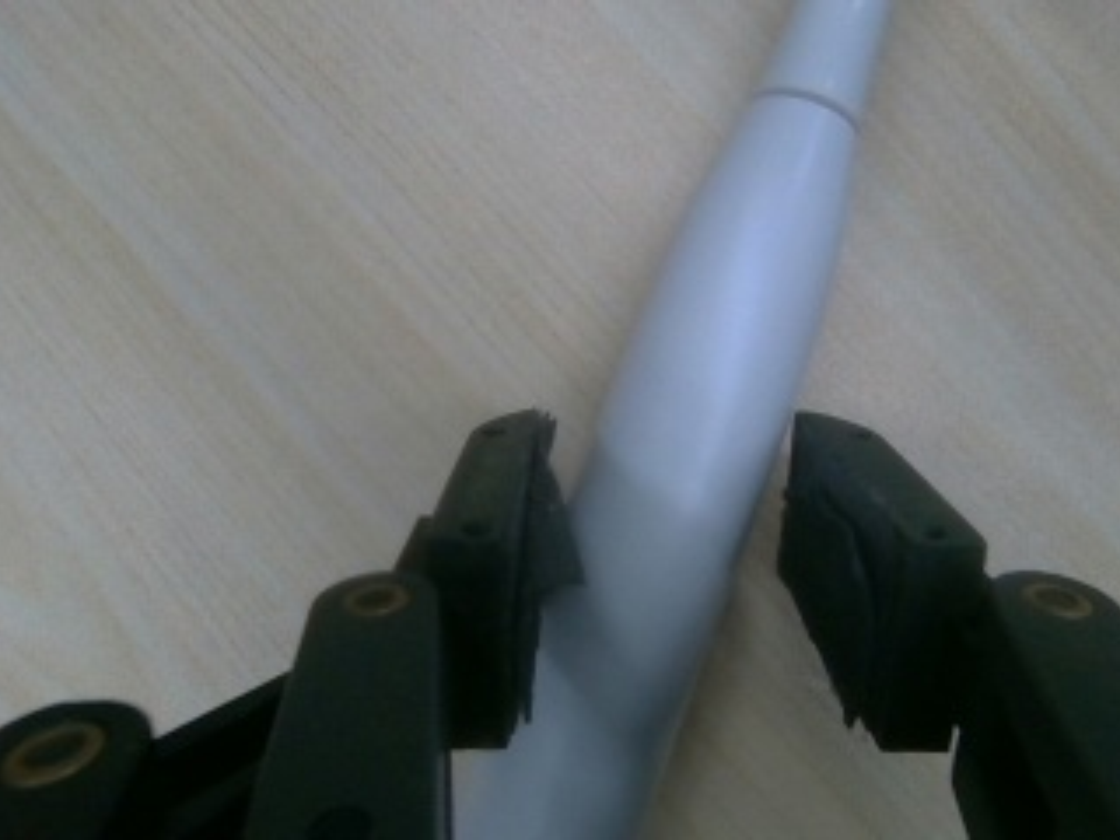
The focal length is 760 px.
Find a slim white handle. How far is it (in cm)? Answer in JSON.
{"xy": [698, 407], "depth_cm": 9.3}
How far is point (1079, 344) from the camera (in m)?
0.123
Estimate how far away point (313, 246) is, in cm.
12.5
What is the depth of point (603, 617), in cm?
9.0
